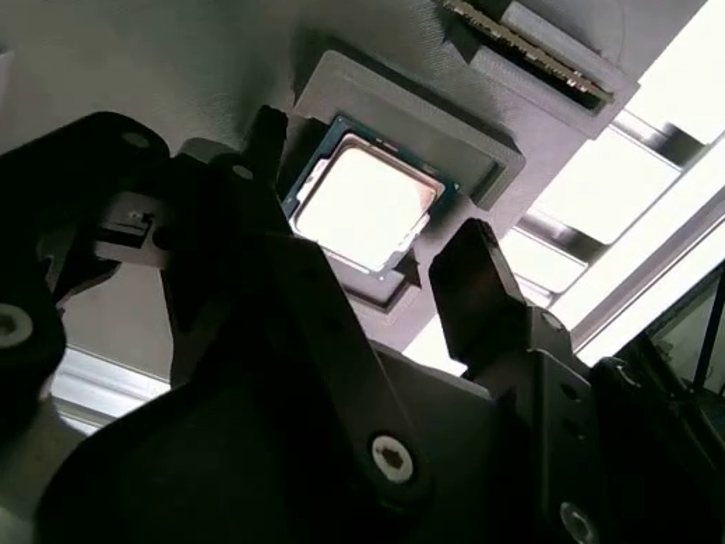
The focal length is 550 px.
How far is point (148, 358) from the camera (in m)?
0.19
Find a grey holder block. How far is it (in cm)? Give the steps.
Location: (478, 158)
Edges: (310, 76), (511, 179)
Size in pixels = √((511 − 310)² + (179 − 76)²) = 226 px
Actual size ≈ 5.8 cm
Distance from the camera = focal length × actual size ÷ size in pixels = 550 × 5.8 ÷ 226 = 14.1 cm
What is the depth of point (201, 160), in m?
0.12
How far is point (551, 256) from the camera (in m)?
0.18
